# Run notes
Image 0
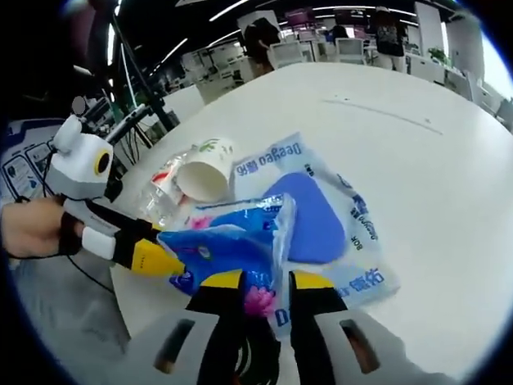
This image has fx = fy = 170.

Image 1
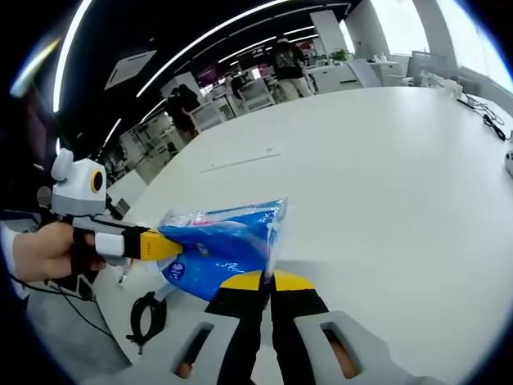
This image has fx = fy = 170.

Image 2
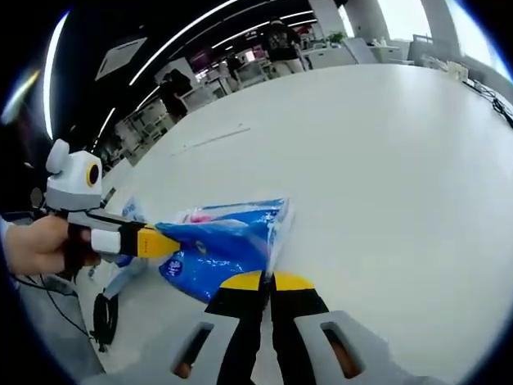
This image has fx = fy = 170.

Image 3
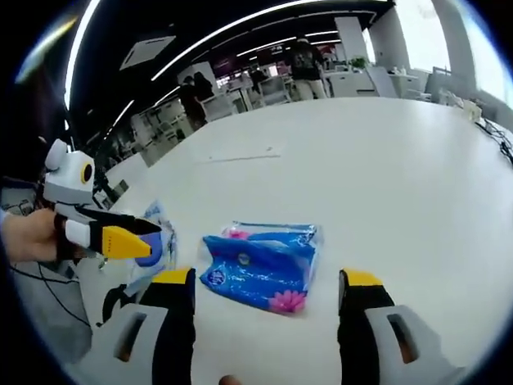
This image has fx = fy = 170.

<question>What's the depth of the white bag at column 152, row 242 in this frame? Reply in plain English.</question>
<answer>The z-distance from the camera to the white bag at column 152, row 242 is 28.1 cm.</answer>
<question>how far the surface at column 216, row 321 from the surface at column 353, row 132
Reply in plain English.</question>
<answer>Going straight from the surface at column 216, row 321 to the surface at column 353, row 132 covers 48.1 cm.</answer>
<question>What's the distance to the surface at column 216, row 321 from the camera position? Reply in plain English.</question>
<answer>From where the picture was taken, the surface at column 216, row 321 is about 15.0 cm away.</answer>
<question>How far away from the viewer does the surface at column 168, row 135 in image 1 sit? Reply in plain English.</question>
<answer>The distance from the camera to the surface at column 168, row 135 in image 1 is 401.5 cm.</answer>
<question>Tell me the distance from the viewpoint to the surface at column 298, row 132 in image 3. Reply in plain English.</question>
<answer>From the lens, the surface at column 298, row 132 in image 3 is about 46.7 cm away.</answer>
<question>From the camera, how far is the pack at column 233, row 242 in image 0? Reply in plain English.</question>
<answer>The camera is separated from the pack at column 233, row 242 in image 0 by 13.7 cm.</answer>
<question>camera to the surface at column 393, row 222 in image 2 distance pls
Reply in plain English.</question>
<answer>The camera sees the surface at column 393, row 222 in image 2 at a depth of 11.0 cm.</answer>
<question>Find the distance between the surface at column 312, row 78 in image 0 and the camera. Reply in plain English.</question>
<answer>Relative to the camera, the surface at column 312, row 78 in image 0 sits at a depth of 49.4 cm.</answer>
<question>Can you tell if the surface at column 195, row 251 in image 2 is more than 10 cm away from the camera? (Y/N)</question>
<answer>Y</answer>
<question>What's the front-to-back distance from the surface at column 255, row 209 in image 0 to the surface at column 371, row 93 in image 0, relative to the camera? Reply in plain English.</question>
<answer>Seen from the camera, the surface at column 371, row 93 in image 0 lies further off than the surface at column 255, row 209 in image 0 by about 16.4 cm.</answer>
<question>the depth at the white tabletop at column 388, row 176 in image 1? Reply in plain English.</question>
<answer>The depth at the white tabletop at column 388, row 176 in image 1 is 23.3 cm.</answer>
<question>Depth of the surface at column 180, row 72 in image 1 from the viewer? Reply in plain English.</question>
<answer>The surface at column 180, row 72 in image 1 appears at a camera distance of 432.9 cm.</answer>
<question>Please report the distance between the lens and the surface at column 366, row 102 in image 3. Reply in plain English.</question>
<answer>From the look of it, the surface at column 366, row 102 in image 3 is 56.4 cm from the camera.</answer>
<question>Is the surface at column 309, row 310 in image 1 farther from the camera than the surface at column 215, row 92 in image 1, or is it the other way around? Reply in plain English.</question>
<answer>Of the surface at column 309, row 310 in image 1 and the surface at column 215, row 92 in image 1, the more distant from the viewpoint is the surface at column 215, row 92 in image 1.</answer>
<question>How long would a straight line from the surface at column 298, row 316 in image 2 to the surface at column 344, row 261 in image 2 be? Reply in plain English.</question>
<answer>The Euclidean distance from the surface at column 298, row 316 in image 2 to the surface at column 344, row 261 in image 2 measures 6.7 cm.</answer>
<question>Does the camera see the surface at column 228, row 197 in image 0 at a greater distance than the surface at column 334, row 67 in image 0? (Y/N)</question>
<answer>N</answer>
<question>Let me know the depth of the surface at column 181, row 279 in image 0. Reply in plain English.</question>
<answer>The depth at the surface at column 181, row 279 in image 0 is 16.1 cm.</answer>
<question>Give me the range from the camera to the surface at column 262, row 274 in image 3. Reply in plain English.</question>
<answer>The depth of the surface at column 262, row 274 in image 3 is 17.4 cm.</answer>
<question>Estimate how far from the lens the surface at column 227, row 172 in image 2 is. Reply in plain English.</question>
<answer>The camera sees the surface at column 227, row 172 in image 2 at a depth of 26.5 cm.</answer>
